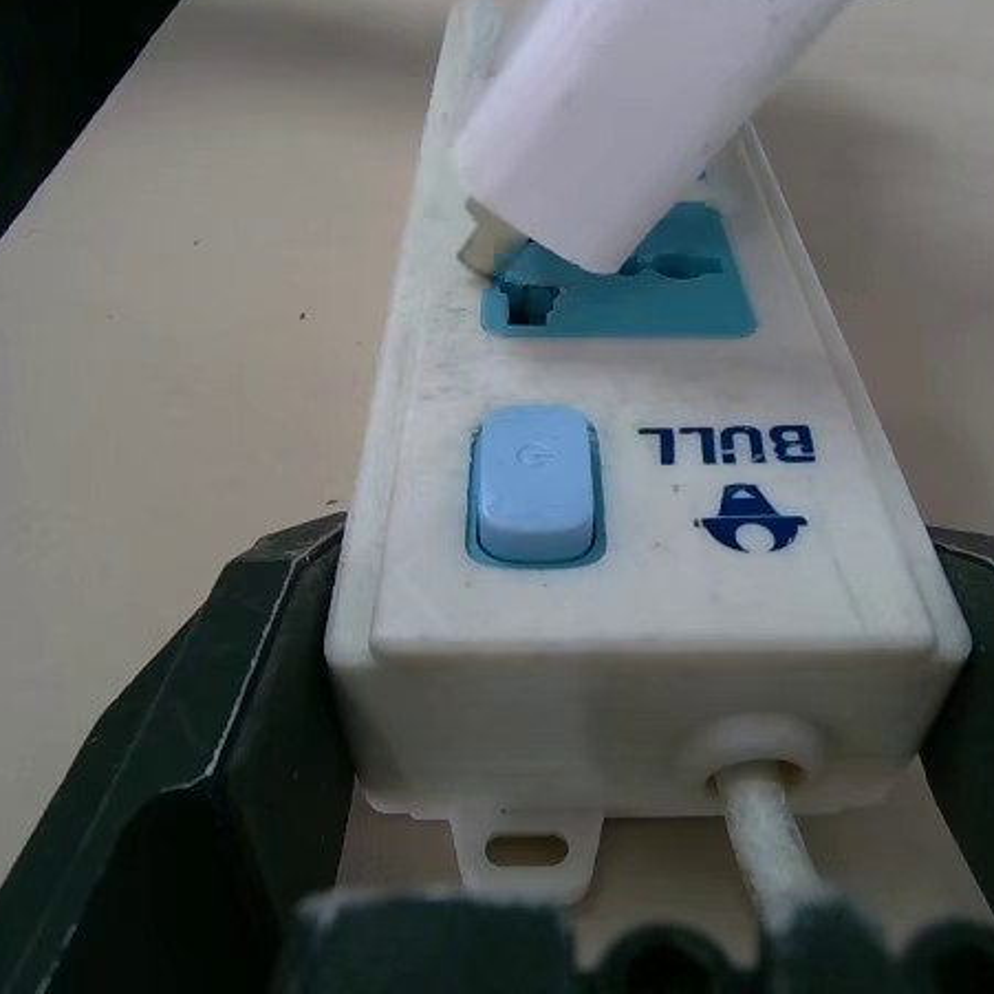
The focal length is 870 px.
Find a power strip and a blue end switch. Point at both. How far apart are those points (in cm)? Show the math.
Power strip: at (741, 576), depth ~ 7.6 cm
Blue end switch: at (532, 490), depth ~ 7.8 cm
Gap across the image ~ 2.0 cm
Depth gap = 7.8 - 7.6 = 0.2 cm
Distance = sqrt(gap across the image**2 + depth gap**2) = sqrt(2.0**2 + 0.2**2) = 2.0 cm
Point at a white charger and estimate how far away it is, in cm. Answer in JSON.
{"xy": [631, 91], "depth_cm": 7.5}
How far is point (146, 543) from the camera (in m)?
0.115
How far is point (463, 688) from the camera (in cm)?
7.3
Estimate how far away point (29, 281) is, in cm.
15.2
